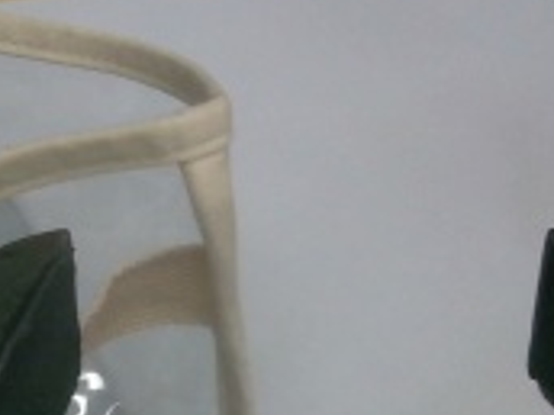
Question: Camera distance of point (346, 281) (centimetres)?
Answer: 38.2

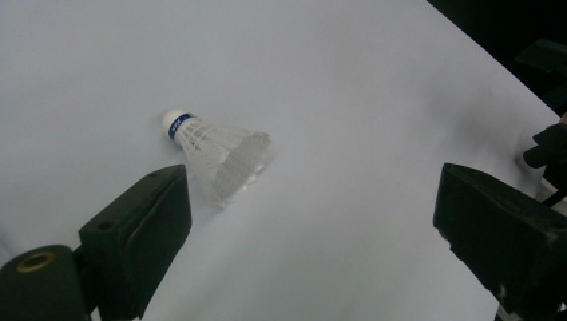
Question: Camera distance of point (470, 228) (centimetres)?
Answer: 7.9

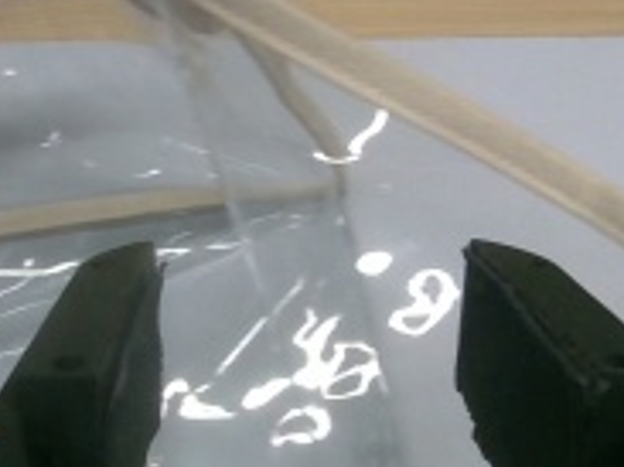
Question: Camera distance of point (359, 144) (centimetres)?
Answer: 37.0

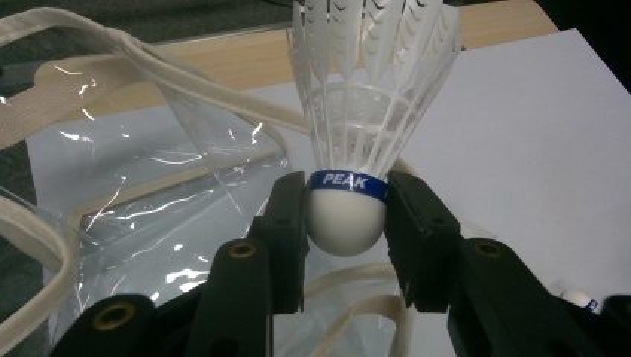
Question: Camera distance of point (136, 98) (centimetres)?
Answer: 34.5

